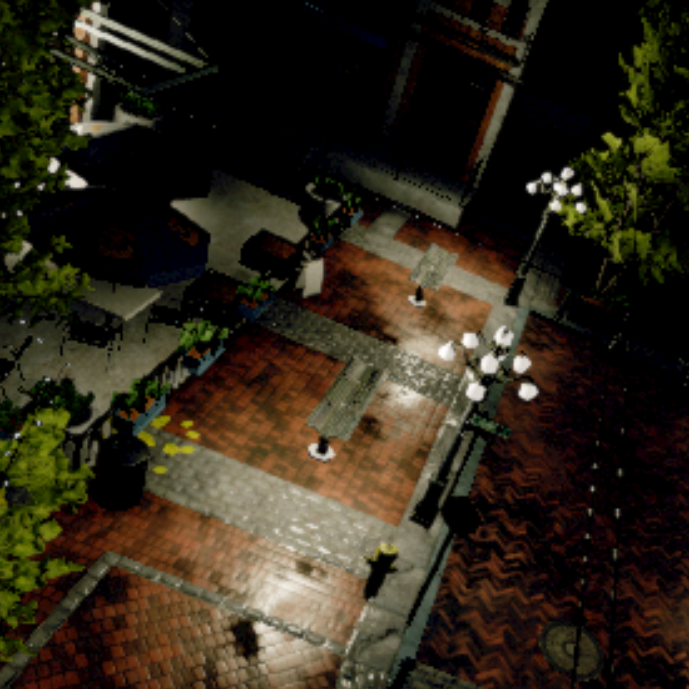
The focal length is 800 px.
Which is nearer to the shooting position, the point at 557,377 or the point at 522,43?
the point at 557,377

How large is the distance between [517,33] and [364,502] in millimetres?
14329

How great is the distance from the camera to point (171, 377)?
14.2m

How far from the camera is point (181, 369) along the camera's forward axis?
13605mm

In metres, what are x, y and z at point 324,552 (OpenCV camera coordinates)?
(-0.24, 3.02, 11.65)

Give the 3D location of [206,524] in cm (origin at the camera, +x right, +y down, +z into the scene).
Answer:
(-184, 255, 1164)

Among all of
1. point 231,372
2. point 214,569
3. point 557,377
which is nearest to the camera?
point 214,569

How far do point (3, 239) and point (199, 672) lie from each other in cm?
572

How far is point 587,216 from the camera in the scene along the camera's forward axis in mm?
18852

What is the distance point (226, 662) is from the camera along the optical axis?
9844 millimetres

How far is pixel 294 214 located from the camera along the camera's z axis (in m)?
20.8

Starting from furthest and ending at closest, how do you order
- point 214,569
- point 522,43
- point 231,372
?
point 522,43 > point 231,372 > point 214,569

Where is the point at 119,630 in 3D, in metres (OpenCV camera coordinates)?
(-2.58, 3.40, 9.95)

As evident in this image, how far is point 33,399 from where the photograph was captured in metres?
11.5

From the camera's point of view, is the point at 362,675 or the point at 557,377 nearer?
the point at 362,675

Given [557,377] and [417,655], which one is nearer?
[417,655]

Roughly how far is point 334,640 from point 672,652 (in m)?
5.52

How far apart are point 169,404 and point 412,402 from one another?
441cm

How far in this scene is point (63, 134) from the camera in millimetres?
6700

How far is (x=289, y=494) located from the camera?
1247 centimetres

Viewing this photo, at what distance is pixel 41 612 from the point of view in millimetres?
9959

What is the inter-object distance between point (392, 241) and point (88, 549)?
40.5 ft

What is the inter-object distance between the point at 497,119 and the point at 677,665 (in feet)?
55.2
